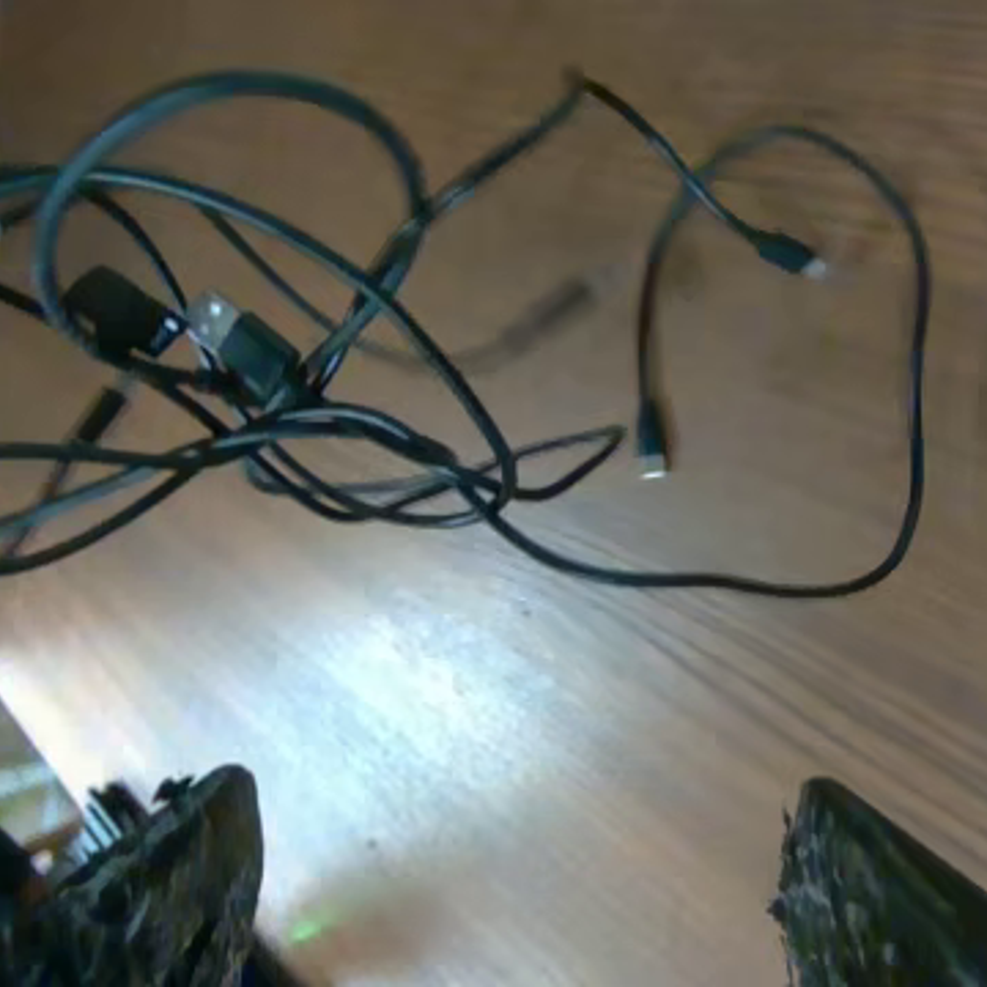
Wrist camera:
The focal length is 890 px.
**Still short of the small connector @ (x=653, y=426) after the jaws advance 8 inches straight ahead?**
Yes

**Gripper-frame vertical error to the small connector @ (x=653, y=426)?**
1.8 inches down

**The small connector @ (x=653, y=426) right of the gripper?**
Yes

